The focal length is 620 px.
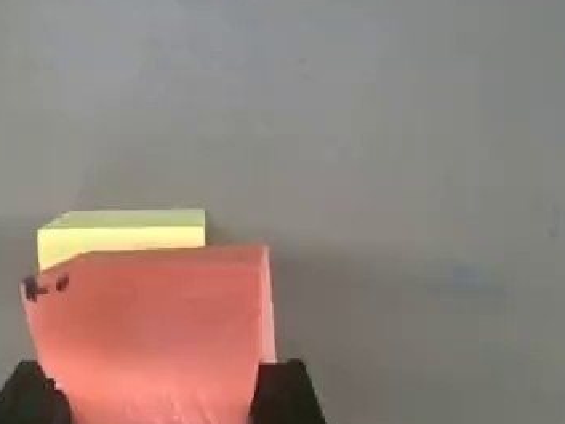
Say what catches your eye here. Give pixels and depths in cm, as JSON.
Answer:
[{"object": "yellow cube", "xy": [122, 226], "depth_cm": 22.6}, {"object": "red cube", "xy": [149, 352], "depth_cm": 11.9}]

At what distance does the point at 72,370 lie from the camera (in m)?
0.119

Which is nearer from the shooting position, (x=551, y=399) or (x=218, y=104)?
(x=218, y=104)

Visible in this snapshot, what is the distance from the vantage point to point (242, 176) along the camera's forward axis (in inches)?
11.03

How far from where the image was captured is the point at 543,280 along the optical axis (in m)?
0.306

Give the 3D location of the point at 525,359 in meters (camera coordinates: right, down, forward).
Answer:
(0.113, 0.069, 0.310)

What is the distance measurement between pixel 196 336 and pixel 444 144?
200 millimetres

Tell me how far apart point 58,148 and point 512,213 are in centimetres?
21.0

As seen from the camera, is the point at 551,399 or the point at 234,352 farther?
the point at 551,399

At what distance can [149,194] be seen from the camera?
0.903 ft

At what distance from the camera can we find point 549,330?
0.310 metres

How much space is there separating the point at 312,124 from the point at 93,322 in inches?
7.06

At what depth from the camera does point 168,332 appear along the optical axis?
0.122m

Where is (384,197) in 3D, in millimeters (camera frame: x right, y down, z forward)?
(46, -7, 291)

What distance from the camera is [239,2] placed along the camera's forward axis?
0.887 feet

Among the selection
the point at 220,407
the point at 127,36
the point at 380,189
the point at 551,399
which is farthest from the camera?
the point at 551,399

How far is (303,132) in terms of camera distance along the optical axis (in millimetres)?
282

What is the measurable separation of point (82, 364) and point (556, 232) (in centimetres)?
24.9
